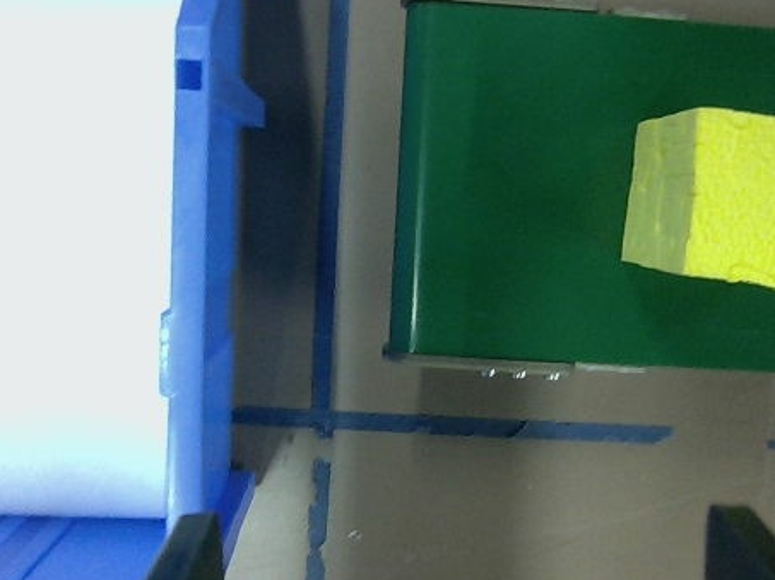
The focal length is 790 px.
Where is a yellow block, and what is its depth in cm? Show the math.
Position in the image: (739, 192)
Endpoints: (729, 282), (750, 114)
Apparent size = sqrt((750 - 729)**2 + (282 - 114)**2) = 169 px
True size ~ 6.1 cm
Distance = focal length * true size / apparent size = 790 * 6.1 / 169 = 28.5 cm
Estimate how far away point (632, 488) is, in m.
0.415
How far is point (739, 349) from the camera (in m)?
0.338
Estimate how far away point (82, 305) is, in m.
0.369
